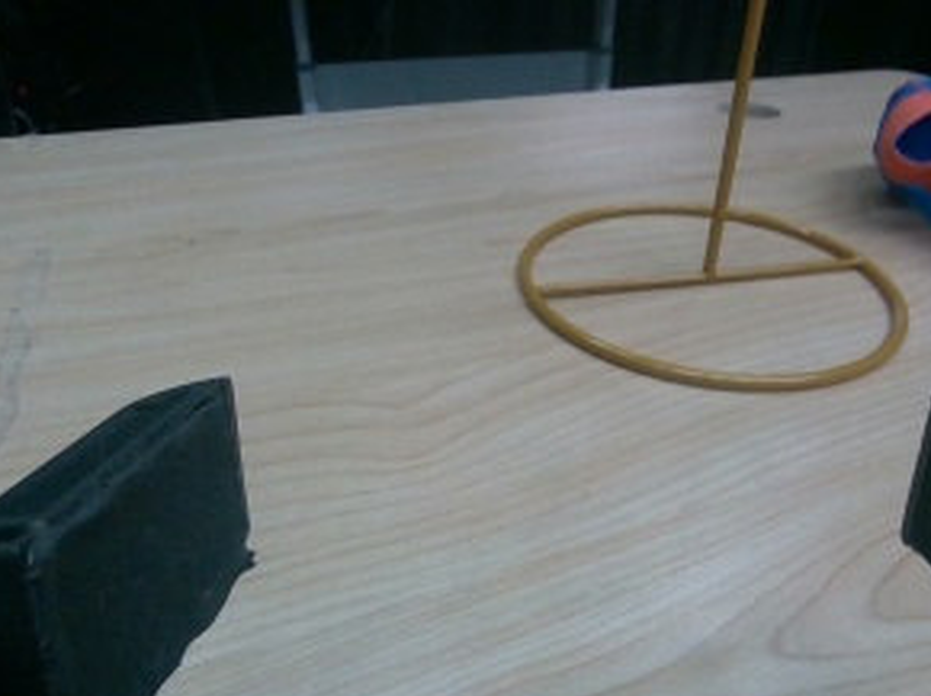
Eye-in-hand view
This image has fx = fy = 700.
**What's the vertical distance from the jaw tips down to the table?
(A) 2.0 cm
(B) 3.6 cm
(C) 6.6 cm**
C

